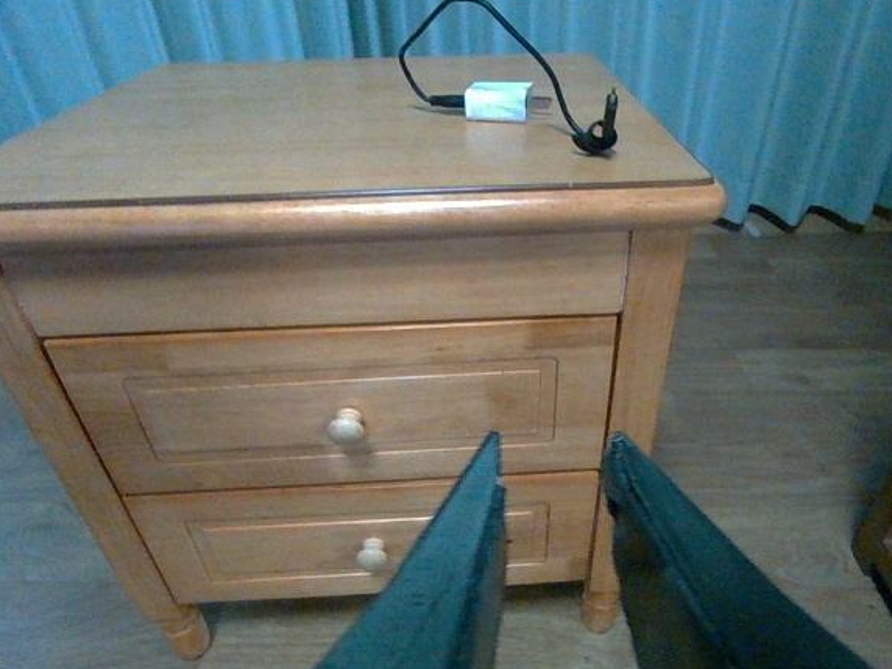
Looking at the round knob at x=371, y=559 and the drawer at x=201, y=410, the camera sits closer to the drawer.
